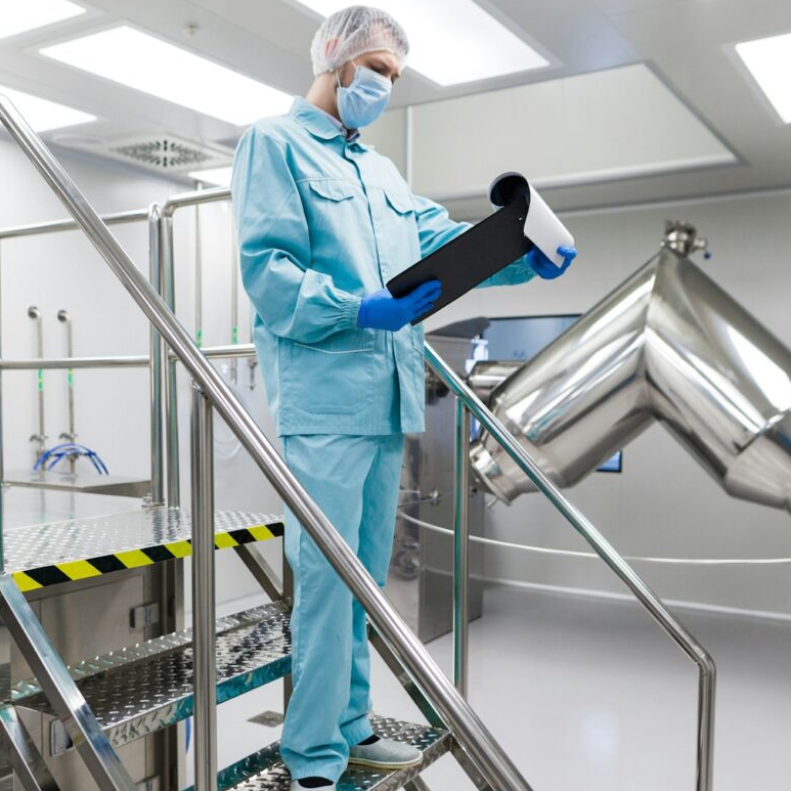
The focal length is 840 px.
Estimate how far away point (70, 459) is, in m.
3.94
